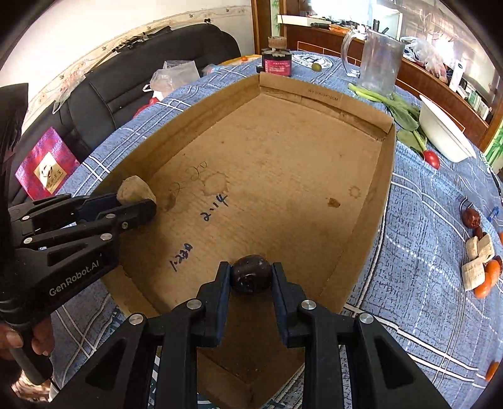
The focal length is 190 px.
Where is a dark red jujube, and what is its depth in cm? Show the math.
Pixel: (251, 273)
Opposite edges: (251, 254), (251, 294)
Span in pixels = 294 - 254 = 40 px
Real span ≈ 2.5 cm
Distance from the camera = focal length · real span / span in pixels = 190 · 2.5 / 40 = 11.9 cm
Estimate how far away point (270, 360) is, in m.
0.101
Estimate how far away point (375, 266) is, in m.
0.125
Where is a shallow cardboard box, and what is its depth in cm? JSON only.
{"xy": [283, 141], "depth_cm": 19.4}
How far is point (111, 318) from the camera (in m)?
0.116
